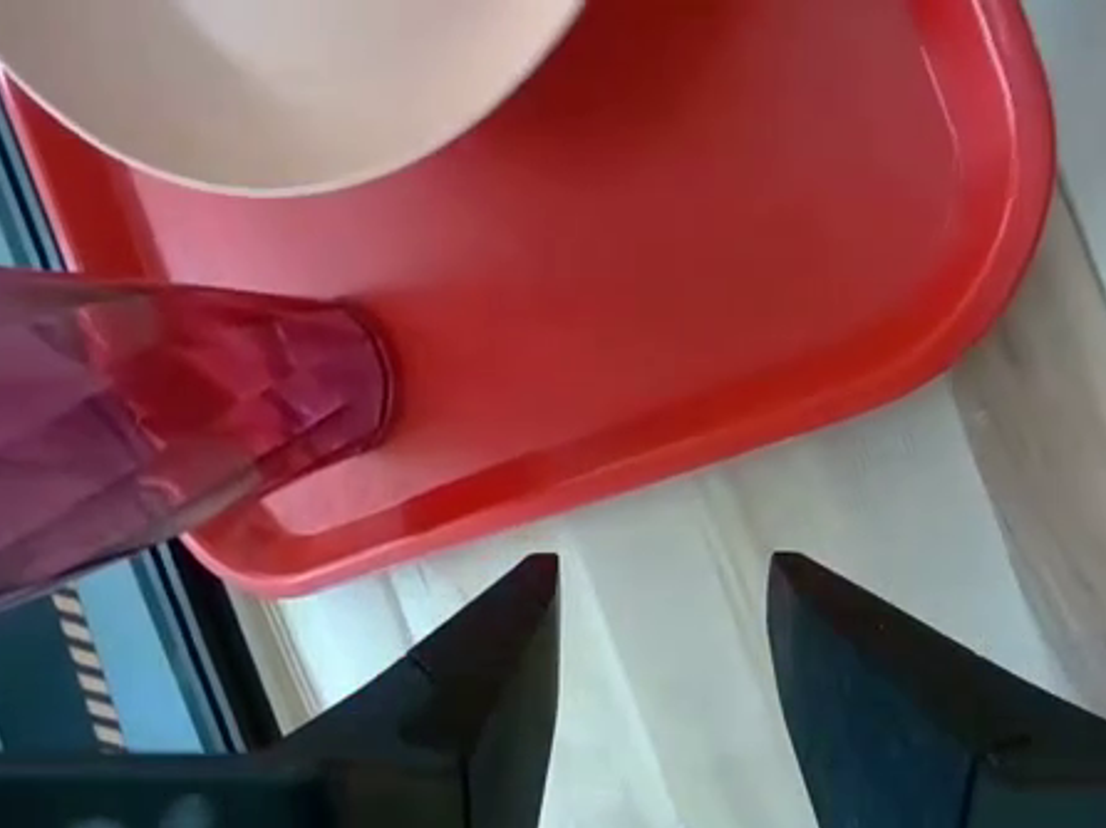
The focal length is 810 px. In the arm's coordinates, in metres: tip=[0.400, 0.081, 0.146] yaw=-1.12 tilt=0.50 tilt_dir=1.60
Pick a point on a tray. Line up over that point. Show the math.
Tray: at (712, 244)
Where the gripper would land: (863, 447)
Offset right in the picture: about -0.047 m
Offset up in the picture: about 0.062 m
Picture right, in the arm's axes = (cos(yaw), sin(yaw)) = (cos(-1.12), sin(-1.12)) = (0.436, -0.900)
Picture up, in the arm's axes = (-sin(yaw), cos(yaw)) = (0.900, 0.436)
Move = offset right * picture right + offset up * picture up = -0.047 * (0.436, -0.900) + 0.062 * (0.900, 0.436) = (0.035, 0.069) m
Goal = tip + move = (0.400, 0.081) + (0.035, 0.069) = (0.435, 0.150) m
Length of the move = sqrt(0.035^2 + 0.069^2) = 0.077 m
Lined up before moving (within 0.02 m)? 0.077 >= 0.02, so no
